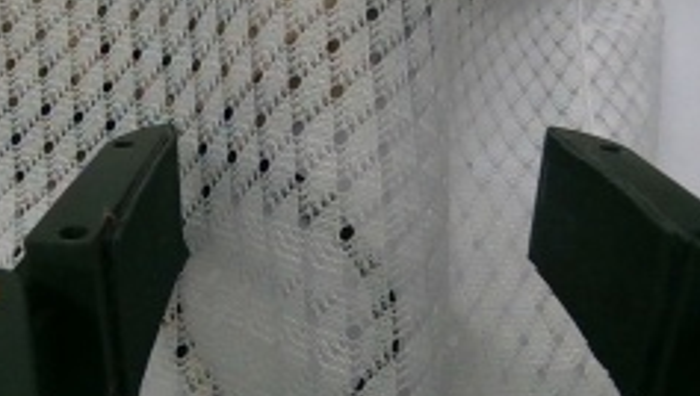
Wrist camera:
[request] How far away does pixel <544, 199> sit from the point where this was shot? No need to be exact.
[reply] about 4 in
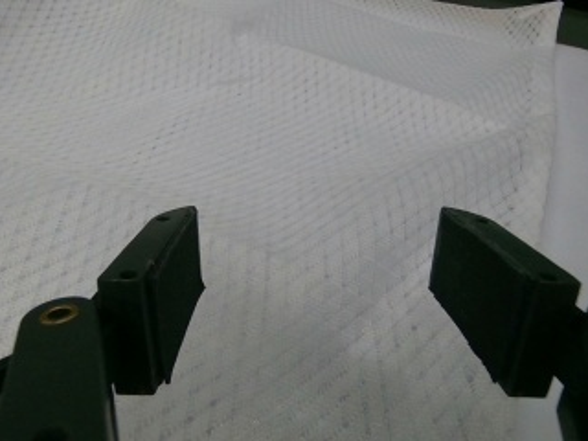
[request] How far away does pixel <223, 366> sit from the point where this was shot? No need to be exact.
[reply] about 5 in
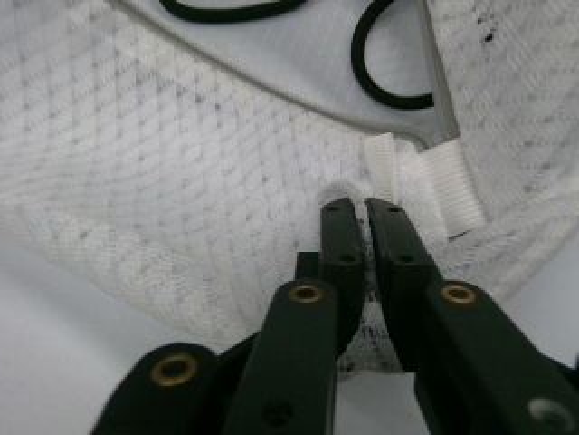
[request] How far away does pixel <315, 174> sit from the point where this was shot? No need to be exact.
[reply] about 6 in
